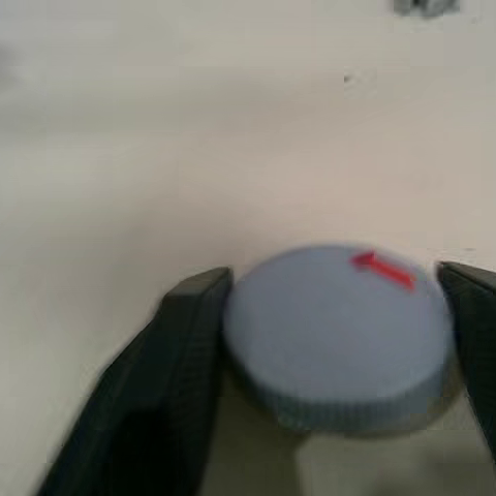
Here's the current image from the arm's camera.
gripper opening for the lid - 46mm.
